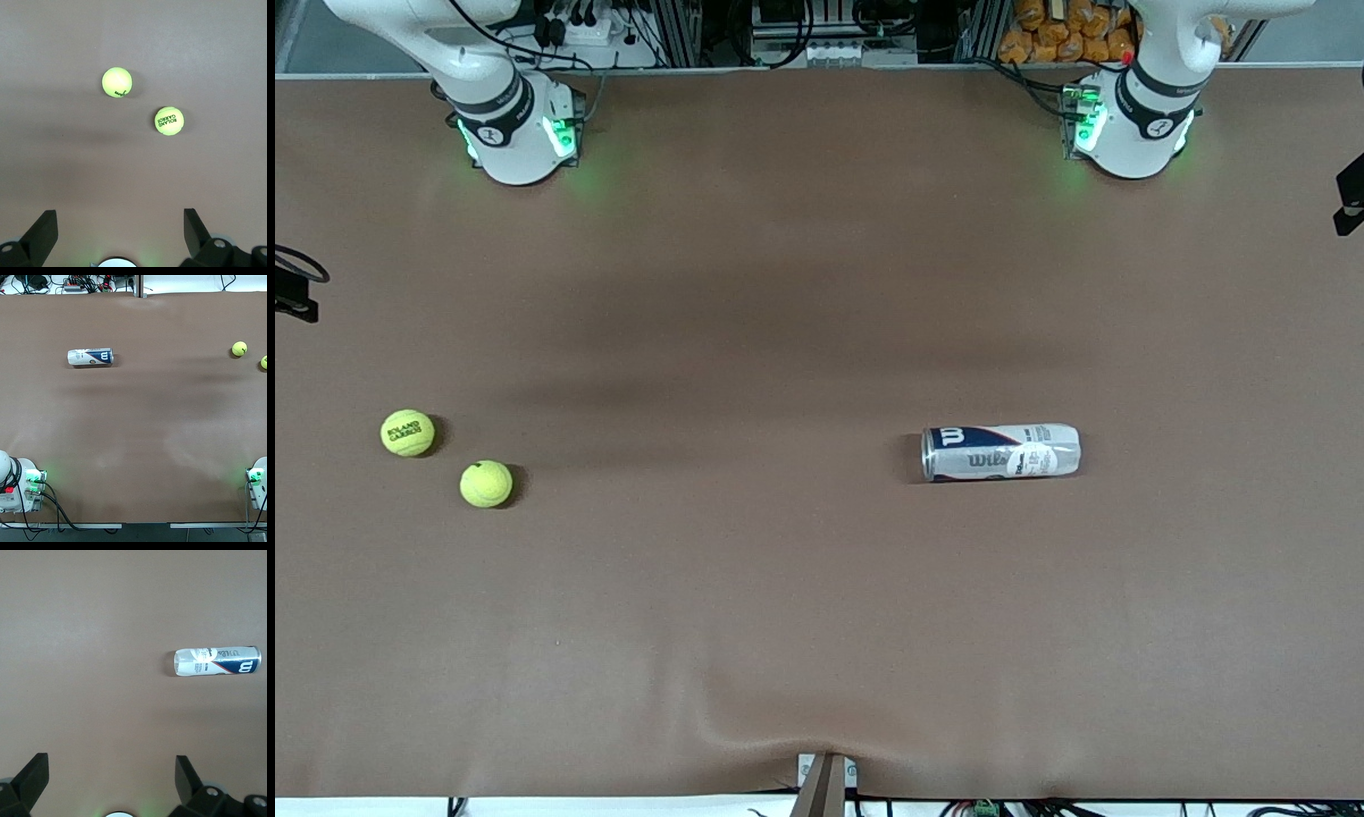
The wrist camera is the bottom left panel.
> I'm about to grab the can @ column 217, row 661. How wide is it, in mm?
Best guess: 71 millimetres.
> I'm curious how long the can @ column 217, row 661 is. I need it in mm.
I'd guess 225 millimetres.
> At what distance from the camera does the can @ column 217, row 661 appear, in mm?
560 millimetres.
